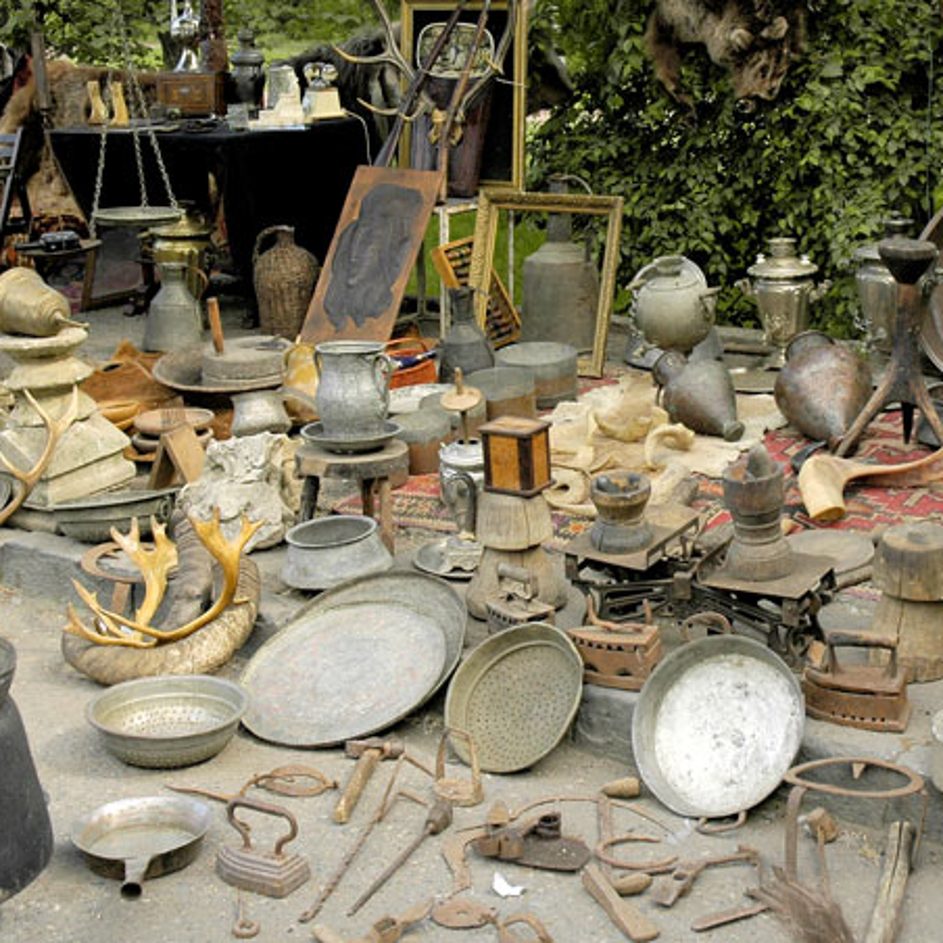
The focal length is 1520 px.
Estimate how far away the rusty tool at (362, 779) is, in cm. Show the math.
Opposite edges: (398, 743), (334, 822)
Physical size across the line of sight ~ 31.5 cm
Apparent size = sqrt((398 - 334)**2 + (822 - 743)**2) = 102 px
Distance from the camera = focal length * physical size / apparent size = 1520 * 31.5 / 102 = 469.4 cm
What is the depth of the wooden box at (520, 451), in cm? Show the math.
Opposite edges: (516, 417), (516, 495)
Physical size across the line of sight ~ 27.2 cm
Apparent size = 495 - 417 = 78 px
Distance from the camera = focal length * physical size / apparent size = 1520 * 27.2 / 78 = 530.1 cm
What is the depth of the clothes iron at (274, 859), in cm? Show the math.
Opposite edges: (264, 800), (264, 897)
Physical size across the line of sight ~ 26.4 cm
Apparent size = 897 - 800 = 97 px
Distance from the camera = focal length * physical size / apparent size = 1520 * 26.4 / 97 = 413.7 cm
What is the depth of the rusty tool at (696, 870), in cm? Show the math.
Opposite edges: (652, 901), (756, 850)
Physical size across the line of sight ~ 31.1 cm
Apparent size = sqrt((756 - 652)**2 + (901 - 850)**2) = 116 px
Distance from the camera = focal length * physical size / apparent size = 1520 * 31.1 / 116 = 407.5 cm
